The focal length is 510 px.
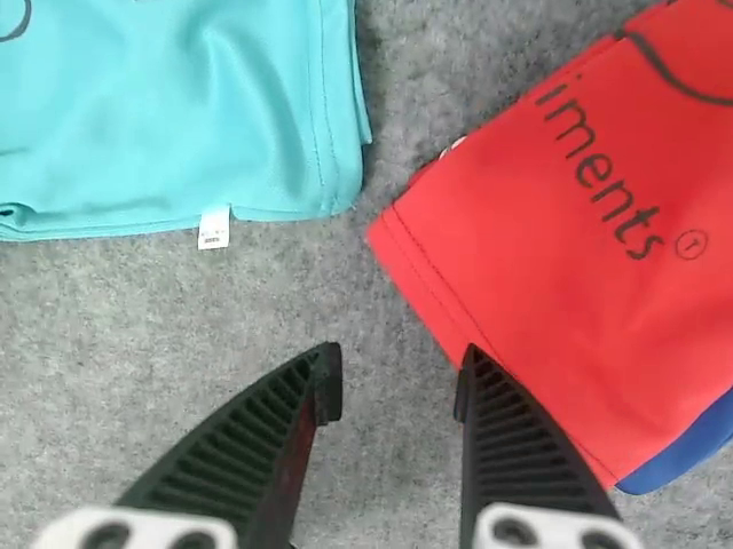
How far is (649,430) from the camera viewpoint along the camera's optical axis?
19.8 centimetres

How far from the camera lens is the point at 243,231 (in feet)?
0.750

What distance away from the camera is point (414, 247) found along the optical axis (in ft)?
0.639

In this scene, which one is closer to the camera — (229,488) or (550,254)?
(229,488)

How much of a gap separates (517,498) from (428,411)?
0.592 feet

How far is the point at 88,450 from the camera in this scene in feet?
0.855

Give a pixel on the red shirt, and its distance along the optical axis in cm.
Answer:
[573,229], 19.2 cm

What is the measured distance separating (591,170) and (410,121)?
0.245ft

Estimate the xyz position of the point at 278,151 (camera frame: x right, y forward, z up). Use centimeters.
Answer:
(-3.7, 19.6, 4.7)

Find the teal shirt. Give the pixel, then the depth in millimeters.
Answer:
[173, 114], 196 millimeters

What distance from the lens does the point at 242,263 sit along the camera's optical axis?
0.765 ft

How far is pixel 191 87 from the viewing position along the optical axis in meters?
0.193

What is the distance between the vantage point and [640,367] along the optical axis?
19.6 cm

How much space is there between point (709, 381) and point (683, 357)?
0.013 meters

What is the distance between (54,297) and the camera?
235 millimetres

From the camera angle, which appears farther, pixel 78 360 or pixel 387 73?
pixel 78 360

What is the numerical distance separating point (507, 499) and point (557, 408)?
12.8 cm

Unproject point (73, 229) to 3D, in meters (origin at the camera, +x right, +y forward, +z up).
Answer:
(-0.126, 0.216, 0.019)

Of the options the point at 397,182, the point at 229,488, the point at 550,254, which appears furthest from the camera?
the point at 397,182
